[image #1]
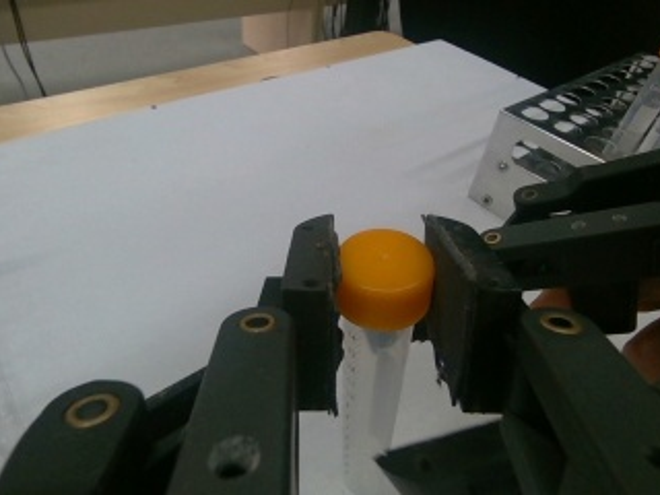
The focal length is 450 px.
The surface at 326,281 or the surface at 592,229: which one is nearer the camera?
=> The surface at 326,281.
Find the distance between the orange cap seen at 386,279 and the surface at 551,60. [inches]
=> 45.2 inches.
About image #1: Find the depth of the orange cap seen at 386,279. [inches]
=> 3.8 inches.
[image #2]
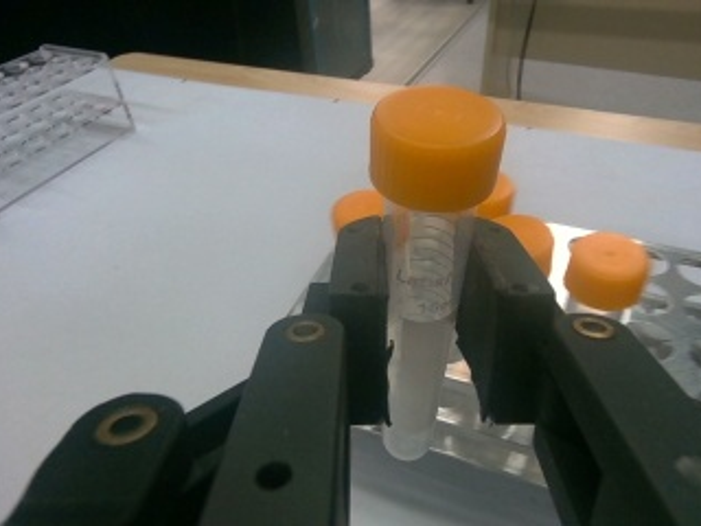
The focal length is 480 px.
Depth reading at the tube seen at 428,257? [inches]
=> 3.2 inches.
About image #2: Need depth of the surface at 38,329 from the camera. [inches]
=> 11.8 inches.
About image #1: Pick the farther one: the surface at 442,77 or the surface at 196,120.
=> The surface at 442,77.
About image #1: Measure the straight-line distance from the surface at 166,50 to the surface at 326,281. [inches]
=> 91.7 inches.
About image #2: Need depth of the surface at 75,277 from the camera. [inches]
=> 13.1 inches.
